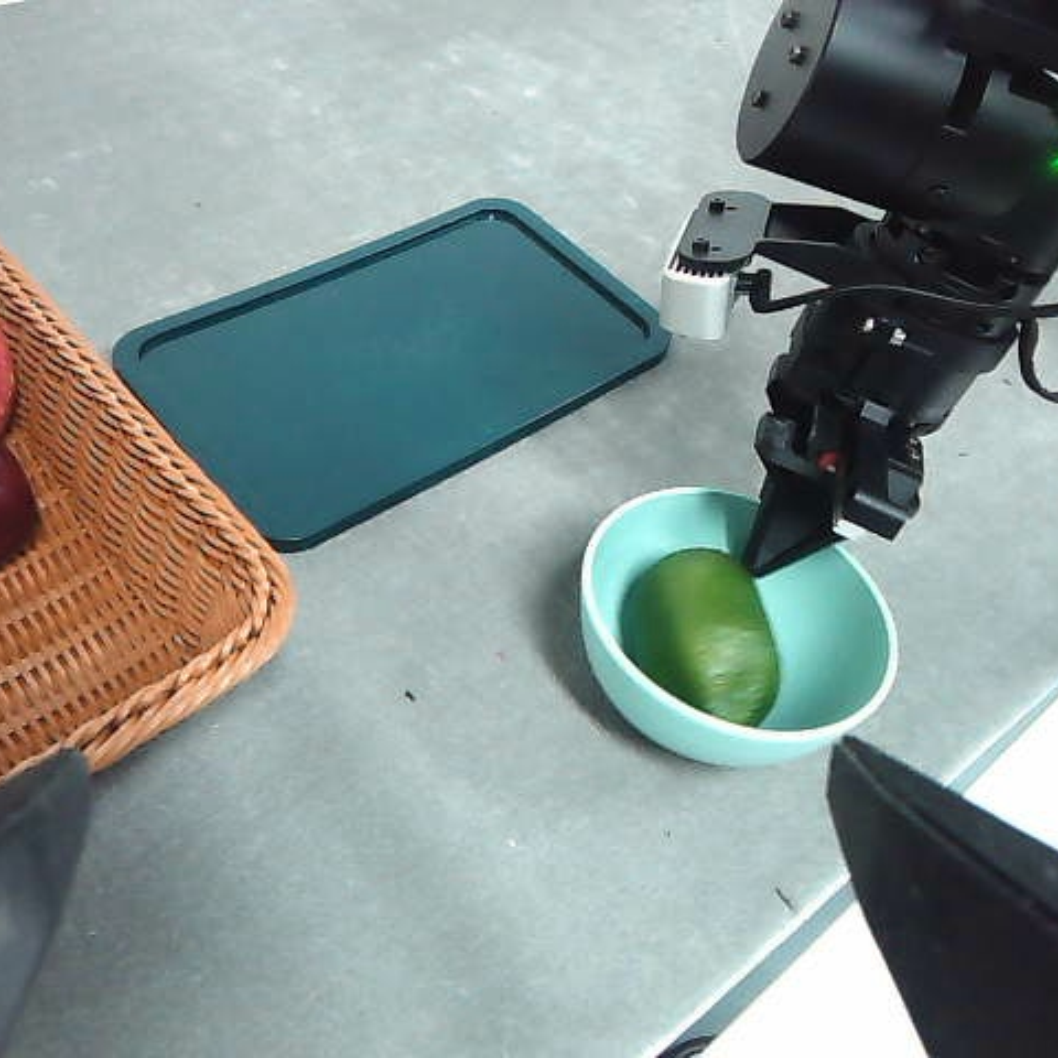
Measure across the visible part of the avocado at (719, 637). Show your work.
Real size ≈ 5.2 cm
Edges: (635, 641), (771, 636)
Size in pixels = √((771 - 635)² + (641 - 636)²) = 136 px
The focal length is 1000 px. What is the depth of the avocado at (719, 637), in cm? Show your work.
Distance from the camera = focal length × real size / size in pixels = 1000 × 5.2 / 136 = 38.2 cm
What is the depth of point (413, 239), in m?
0.58
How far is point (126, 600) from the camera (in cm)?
40.7
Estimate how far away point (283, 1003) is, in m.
0.33
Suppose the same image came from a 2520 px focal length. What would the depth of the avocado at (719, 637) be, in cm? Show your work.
Distance from the camera = focal length × real size / size in pixels = 2520 × 5.2 / 136 = 96.4 cm
